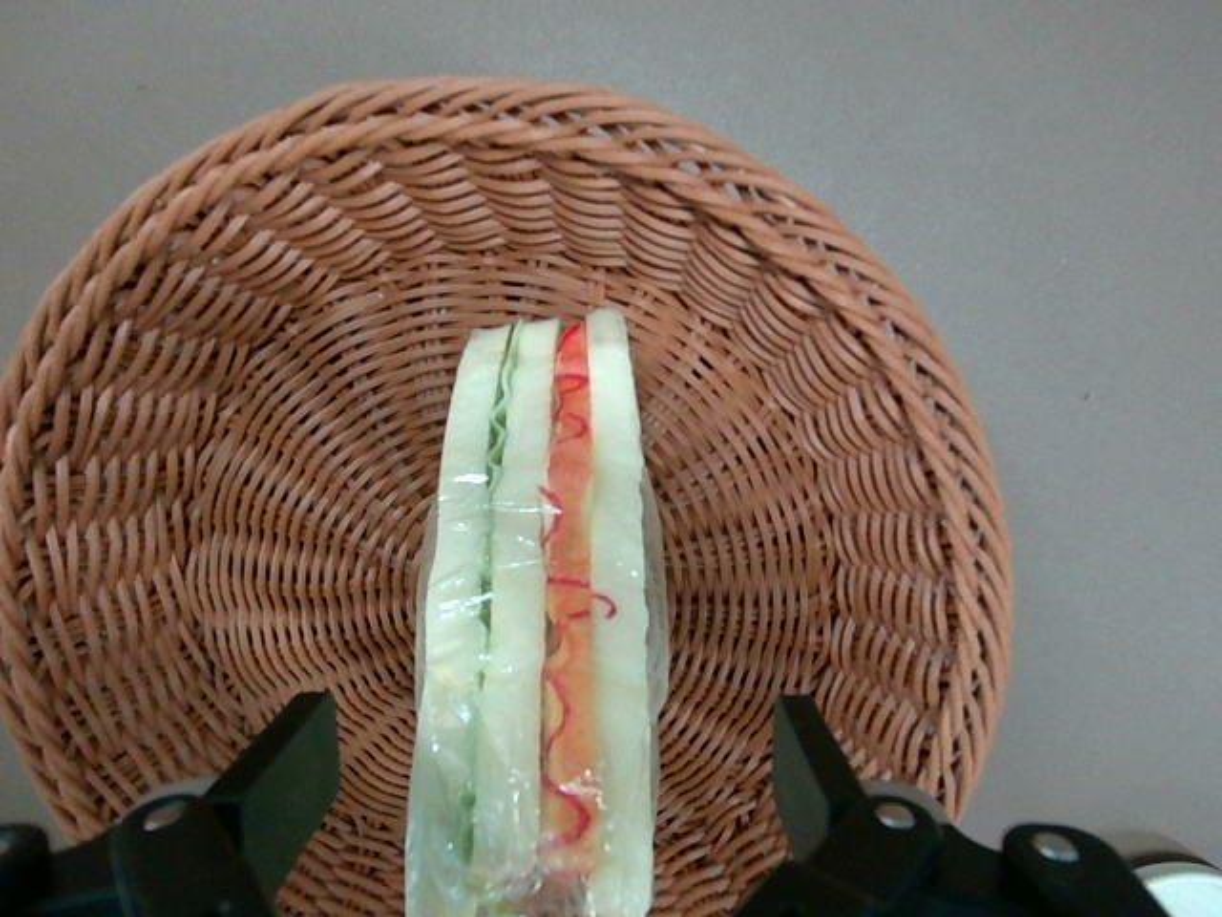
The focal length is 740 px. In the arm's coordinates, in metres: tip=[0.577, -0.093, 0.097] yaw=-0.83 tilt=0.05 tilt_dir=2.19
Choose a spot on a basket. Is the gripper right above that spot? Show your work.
Basket: pixel (802, 383)
Spot straight below the gripper: (561, 705)
Gap right in the image ≈ 0.065 m
Gap up in the image ≈ 0.067 m
Image right, in the arm's axes = (cos(yaw), sin(yaw)) = (cos(-0.83), sin(-0.83)) = (0.675, -0.738)
Image up, in the arm's axes = (-sin(yaw), cos(yaw)) = (0.738, 0.675)
Move = gap right × image right + gap up × image up = 0.065 × (0.675, -0.738) + 0.067 × (0.738, 0.675) = (0.093, -0.003) m
New position = tip + move = (0.577, -0.093) + (0.093, -0.003) = (0.670, -0.096) m
Length of the move = √(0.093² + (-0.003)²) = 0.093 m
Lined up (within 0.02 m)? 0.093 ≥ 0.02, so no
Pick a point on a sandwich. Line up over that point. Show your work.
Sandwich: pixel (539, 631)
Spot straight below the gripper: (561, 705)
Gap right in the image ≈ -0.004 m
Gap up in the image ≈ 0.018 m
Image right, in the arm's axes = (cos(yaw), sin(yaw)) = (cos(-0.83), sin(-0.83)) = (0.675, -0.738)
Image up, in the arm's axes = (-sin(yaw), cos(yaw)) = (0.738, 0.675)
Move = gap right × image right + gap up × image up = -0.004 × (0.675, -0.738) + 0.018 × (0.738, 0.675) = (0.011, 0.015) m
New position = tip + move = (0.577, -0.093) + (0.011, 0.015) = (0.588, -0.078) m
Length of the move = √(0.011² + 0.015²) = 0.019 m
Lined up before the move (within 0.02 m)? 0.019 < 0.02, so yes
